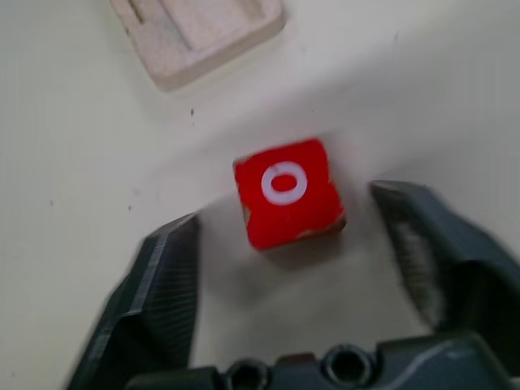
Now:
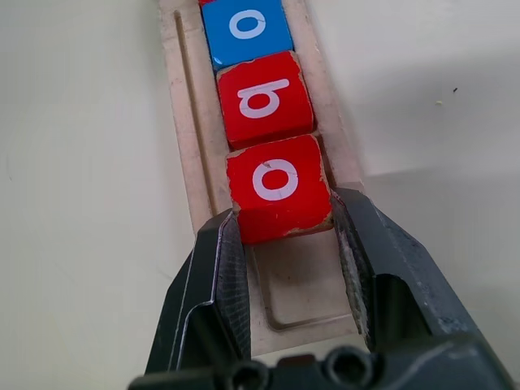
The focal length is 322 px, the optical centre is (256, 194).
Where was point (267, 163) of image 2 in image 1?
moved
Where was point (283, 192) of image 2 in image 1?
moved
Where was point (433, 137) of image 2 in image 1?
out of view
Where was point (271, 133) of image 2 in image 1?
moved
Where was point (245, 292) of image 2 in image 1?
on the gripper
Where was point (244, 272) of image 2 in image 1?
on the gripper
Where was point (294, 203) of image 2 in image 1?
moved
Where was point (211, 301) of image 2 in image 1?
on the gripper
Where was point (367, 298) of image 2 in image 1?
on the gripper
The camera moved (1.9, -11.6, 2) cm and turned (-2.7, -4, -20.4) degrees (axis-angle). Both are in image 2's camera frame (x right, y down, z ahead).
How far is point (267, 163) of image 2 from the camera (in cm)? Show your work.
In image 1: it moved, so can't triangulate
Estimated depth ≈ 9.6 cm
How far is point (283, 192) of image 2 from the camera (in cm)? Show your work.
In image 1: it moved, so can't triangulate
Estimated depth ≈ 9.5 cm
